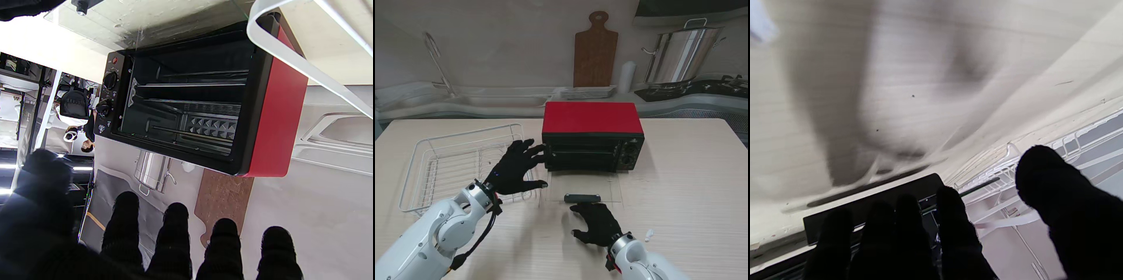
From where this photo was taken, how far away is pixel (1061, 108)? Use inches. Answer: 10.3 inches
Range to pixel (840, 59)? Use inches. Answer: 2.2 inches
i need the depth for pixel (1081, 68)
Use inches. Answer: 6.0 inches
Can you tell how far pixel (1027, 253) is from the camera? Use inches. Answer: 27.9 inches
